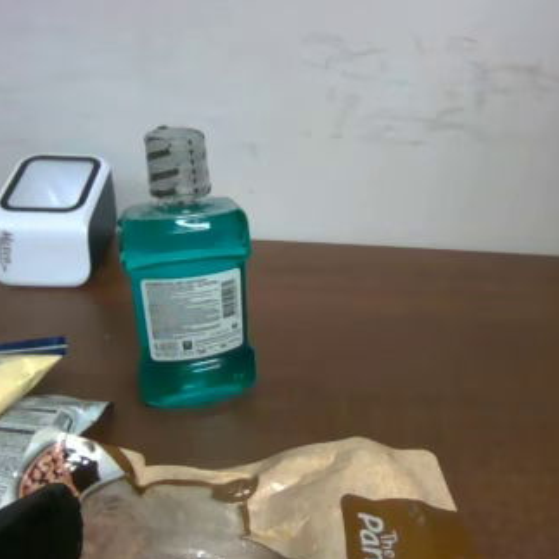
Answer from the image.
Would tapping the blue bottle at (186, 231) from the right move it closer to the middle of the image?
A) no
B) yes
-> A) no
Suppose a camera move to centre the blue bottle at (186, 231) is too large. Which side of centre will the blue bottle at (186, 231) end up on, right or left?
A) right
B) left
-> A) right
